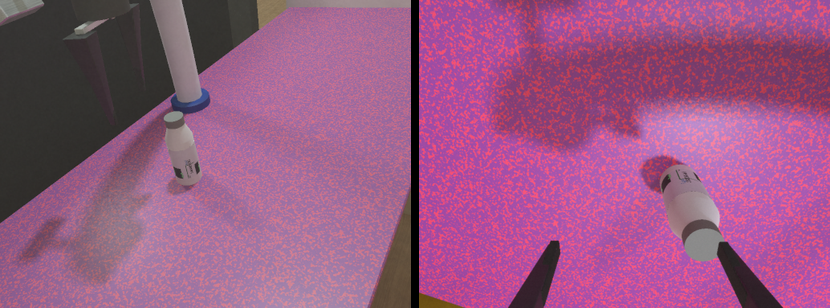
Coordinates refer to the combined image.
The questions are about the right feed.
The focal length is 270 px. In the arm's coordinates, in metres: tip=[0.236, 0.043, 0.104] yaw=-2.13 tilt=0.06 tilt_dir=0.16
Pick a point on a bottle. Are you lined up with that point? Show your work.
Bottle: pixel (691, 212)
Going straight down, the gripper lands at: (635, 154)
Error right in the picture ≈ 0.046 m
Error up in the picture ≈ -0.019 m
Picture right, in the arm's axes = (cos(yaw), sin(yaw)) = (cos(-2.13), sin(-2.13)) = (-0.531, -0.848)
Picture up, in the arm's axes = (-sin(yaw), cos(yaw)) = (0.848, -0.531)
Move = error right × picture right + error up × picture up = 0.046 × (-0.531, -0.848) + (-0.019) × (0.848, -0.531) = (-0.041, -0.029) m
Target = tip + move = (0.236, 0.043) + (-0.041, -0.029) = (0.195, 0.014) m
Distance to move = √((-0.041)² + (-0.029)²) = 0.050 m
Lined up (within 0.02 m)? 0.050 ≥ 0.02, so no
